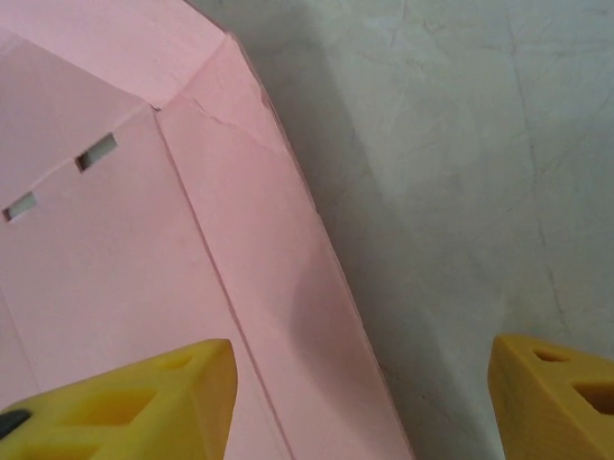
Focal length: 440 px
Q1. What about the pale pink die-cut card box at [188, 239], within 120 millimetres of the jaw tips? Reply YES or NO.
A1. YES

